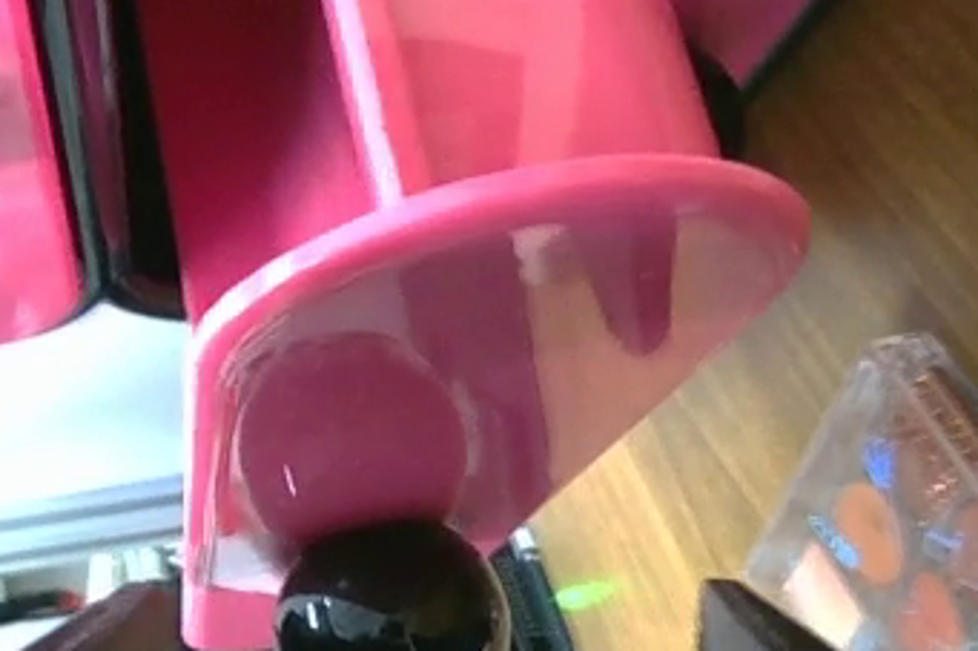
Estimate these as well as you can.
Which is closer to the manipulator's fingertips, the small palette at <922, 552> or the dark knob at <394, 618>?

The dark knob.

